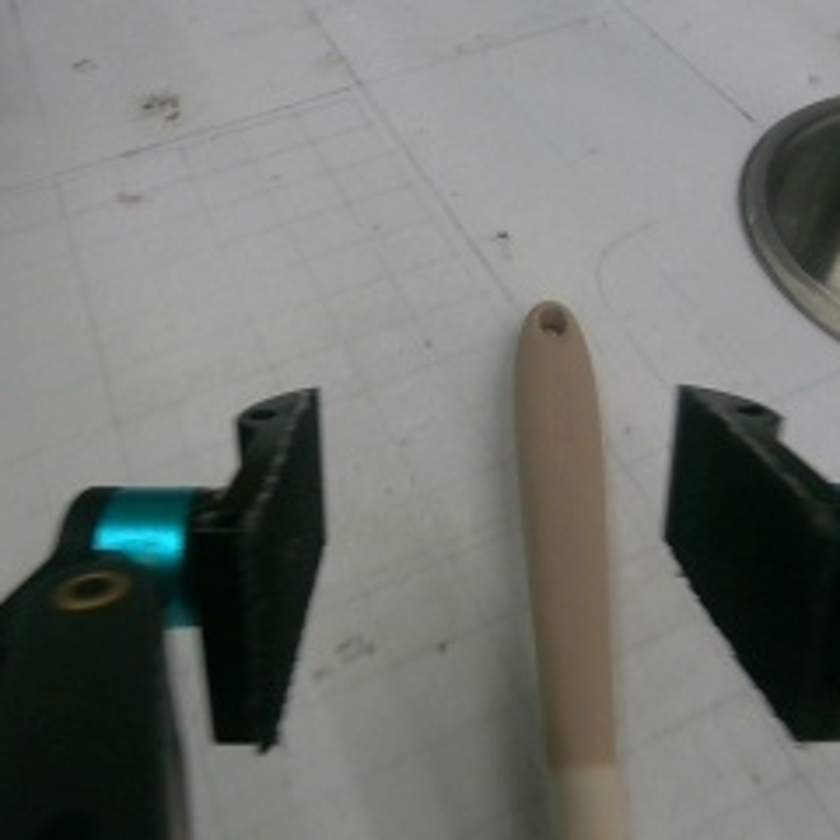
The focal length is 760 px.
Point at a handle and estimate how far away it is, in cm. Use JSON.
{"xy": [558, 411], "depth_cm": 20.3}
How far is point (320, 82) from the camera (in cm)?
31.3
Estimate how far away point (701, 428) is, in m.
0.095
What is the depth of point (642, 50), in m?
0.318
